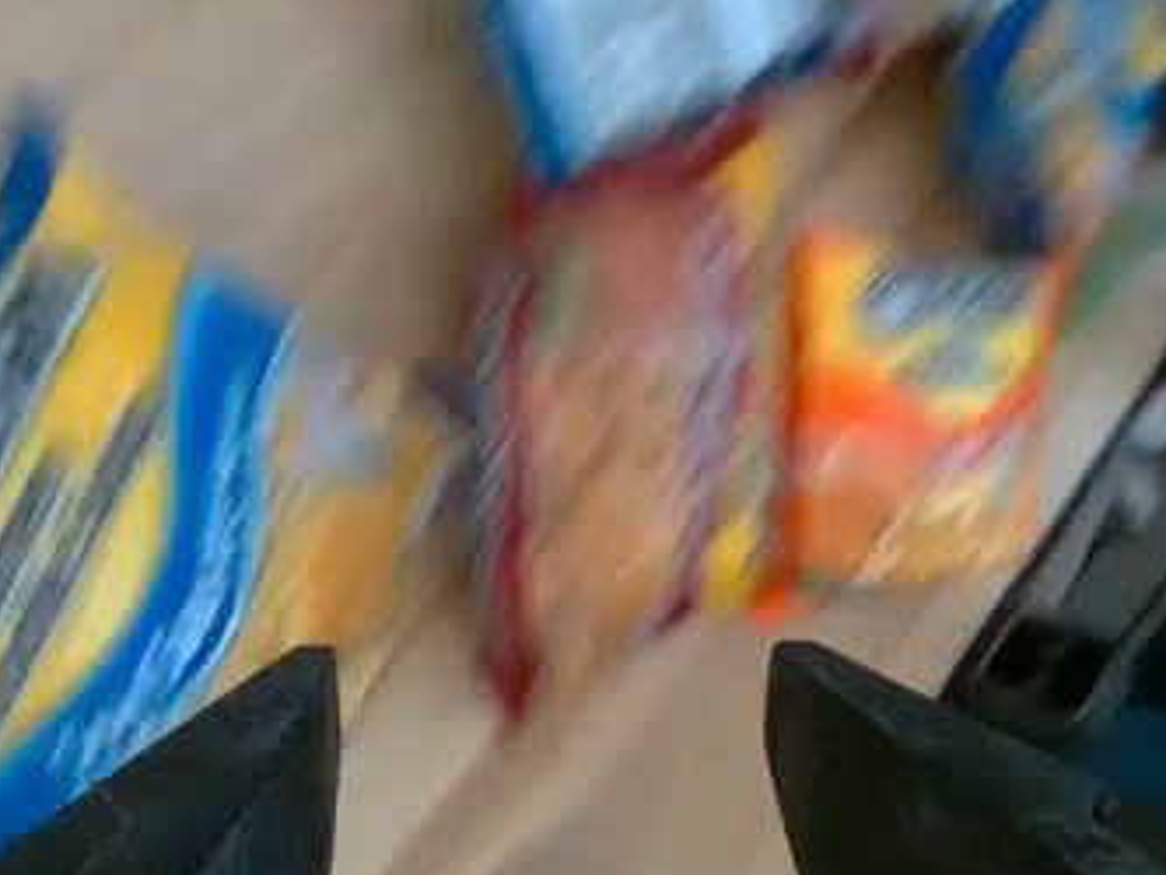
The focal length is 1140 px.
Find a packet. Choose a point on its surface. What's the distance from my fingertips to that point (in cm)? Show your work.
Where the fingertips would meet: pixel (562, 693), depth ≈ 11.0 cm
Packet: pixel (919, 330), depth ≈ 33.8 cm
Ahead = object depth − fingertip depth = 33.8 − 11.0 = 22.8 cm
Right of the fingertips ≈ 12.8 cm
Down from the fingertips ≈ -6.8 cm
Distance = √(ahead² + right² + down²) = √(22.8² + 12.8² + (-6.8)²) = 27.0 cm
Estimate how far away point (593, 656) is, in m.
0.265
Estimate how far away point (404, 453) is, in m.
0.229
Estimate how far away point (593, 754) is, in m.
0.334
